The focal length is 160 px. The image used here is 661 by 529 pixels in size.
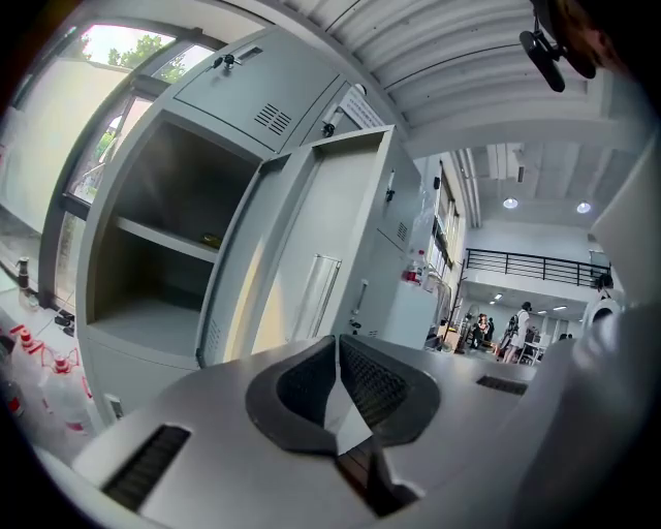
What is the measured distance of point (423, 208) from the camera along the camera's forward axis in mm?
901

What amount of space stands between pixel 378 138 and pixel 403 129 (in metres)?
1.650

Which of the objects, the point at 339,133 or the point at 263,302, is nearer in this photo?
the point at 263,302

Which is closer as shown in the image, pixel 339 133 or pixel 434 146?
pixel 339 133

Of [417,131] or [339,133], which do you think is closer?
[339,133]

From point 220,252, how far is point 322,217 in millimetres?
209

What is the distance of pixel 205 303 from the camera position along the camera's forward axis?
0.765 ft

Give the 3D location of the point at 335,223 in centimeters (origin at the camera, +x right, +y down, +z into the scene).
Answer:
(0.2, -3.8, 15.3)

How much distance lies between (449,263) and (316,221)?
5.324m

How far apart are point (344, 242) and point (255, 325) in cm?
14.1

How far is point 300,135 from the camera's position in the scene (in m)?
0.301

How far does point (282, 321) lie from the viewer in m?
0.151

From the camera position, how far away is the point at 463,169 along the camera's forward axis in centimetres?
312.7

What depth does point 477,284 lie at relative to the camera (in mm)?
4220

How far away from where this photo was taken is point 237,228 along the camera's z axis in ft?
0.848

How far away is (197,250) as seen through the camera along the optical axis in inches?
10.09

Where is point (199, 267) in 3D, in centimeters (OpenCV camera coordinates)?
(-52.7, 2.1, 50.7)

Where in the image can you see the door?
[243, 280]
